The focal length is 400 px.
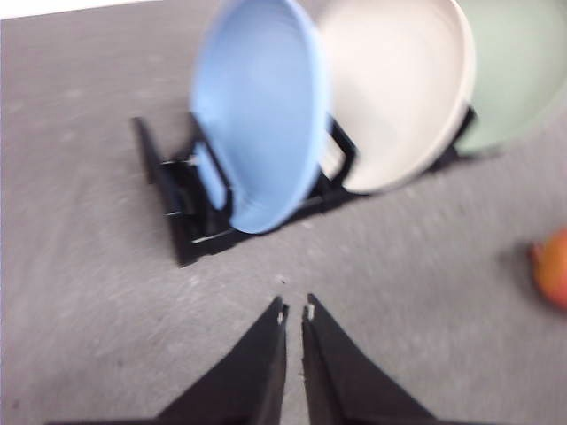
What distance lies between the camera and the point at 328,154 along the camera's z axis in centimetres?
43.5

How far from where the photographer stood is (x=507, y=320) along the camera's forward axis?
0.37m

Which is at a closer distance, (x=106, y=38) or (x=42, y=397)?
(x=42, y=397)

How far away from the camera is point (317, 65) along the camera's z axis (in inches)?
10.44

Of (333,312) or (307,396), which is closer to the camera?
(307,396)

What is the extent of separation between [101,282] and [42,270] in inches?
2.10

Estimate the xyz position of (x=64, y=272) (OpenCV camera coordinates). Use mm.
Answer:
(-204, 53, 357)

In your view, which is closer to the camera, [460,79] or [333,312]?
[460,79]

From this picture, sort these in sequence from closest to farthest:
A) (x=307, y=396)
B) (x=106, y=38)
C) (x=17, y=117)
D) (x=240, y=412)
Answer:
(x=240, y=412), (x=307, y=396), (x=17, y=117), (x=106, y=38)

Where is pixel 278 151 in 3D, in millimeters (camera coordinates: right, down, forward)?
(-14, -51, 340)

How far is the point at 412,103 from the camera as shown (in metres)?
0.38

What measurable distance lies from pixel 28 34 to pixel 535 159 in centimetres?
70.0

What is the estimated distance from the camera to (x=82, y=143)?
449mm

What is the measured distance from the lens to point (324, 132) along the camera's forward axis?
27.8 centimetres

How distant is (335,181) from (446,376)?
0.661 feet

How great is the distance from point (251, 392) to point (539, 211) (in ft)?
1.55

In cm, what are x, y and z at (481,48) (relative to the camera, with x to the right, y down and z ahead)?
(21.3, -18.8, 46.4)

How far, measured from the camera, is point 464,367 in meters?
0.34

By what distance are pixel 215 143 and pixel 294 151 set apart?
128 millimetres

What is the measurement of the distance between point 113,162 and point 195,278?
0.17 metres

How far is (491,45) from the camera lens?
0.46 metres

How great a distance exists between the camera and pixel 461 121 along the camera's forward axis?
1.447ft

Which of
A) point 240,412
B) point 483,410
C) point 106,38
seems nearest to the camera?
point 240,412
